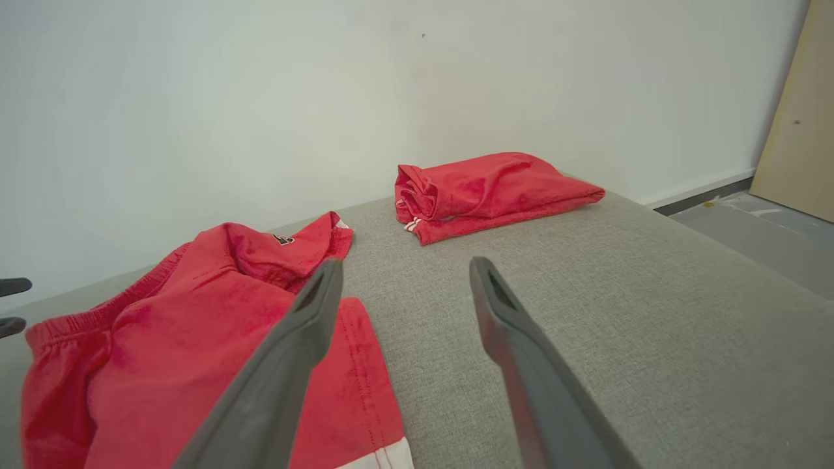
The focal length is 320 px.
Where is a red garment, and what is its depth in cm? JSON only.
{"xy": [476, 194], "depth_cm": 34.3}
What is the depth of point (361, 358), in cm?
20.2
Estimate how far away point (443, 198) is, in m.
0.312
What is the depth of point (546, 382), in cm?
7.1
